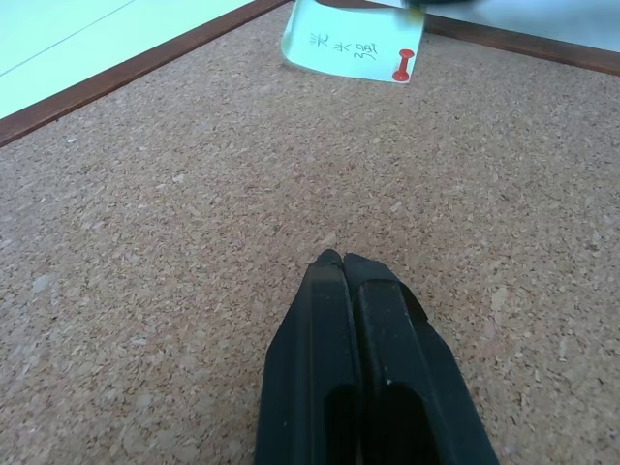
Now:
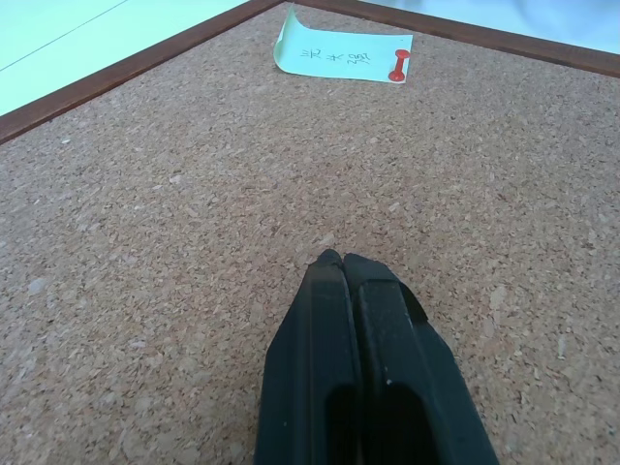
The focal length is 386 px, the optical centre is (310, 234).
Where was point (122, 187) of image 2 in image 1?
[126, 186]
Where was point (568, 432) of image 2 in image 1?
[568, 435]
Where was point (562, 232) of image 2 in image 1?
[565, 234]
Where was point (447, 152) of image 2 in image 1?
[450, 152]
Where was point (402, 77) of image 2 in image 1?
[406, 77]
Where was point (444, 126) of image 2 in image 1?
[447, 126]
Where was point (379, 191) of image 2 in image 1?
[381, 191]
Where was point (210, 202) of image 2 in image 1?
[213, 202]
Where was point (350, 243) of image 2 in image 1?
[351, 243]
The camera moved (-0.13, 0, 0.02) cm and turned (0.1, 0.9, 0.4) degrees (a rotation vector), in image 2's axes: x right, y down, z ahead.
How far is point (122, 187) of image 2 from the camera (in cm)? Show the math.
Same point in image 1: (126, 186)
Lens distortion: small
Without the rotation = (126, 186) rotated by (-0.1, -0.9, -0.4) degrees = (118, 188)
Disparity in x = 118 - 122 = -4 px, too small to triangulate
Depth by eye: about 13.9 cm
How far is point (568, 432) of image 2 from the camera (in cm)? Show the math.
Same point in image 1: (568, 435)
Lens distortion: small
Without the rotation = (568, 435) rotated by (-0.1, -0.9, -0.4) degrees = (561, 432)
Disparity in x = 561 - 568 = -7 px, too small to triangulate
Depth by eye: about 8.3 cm
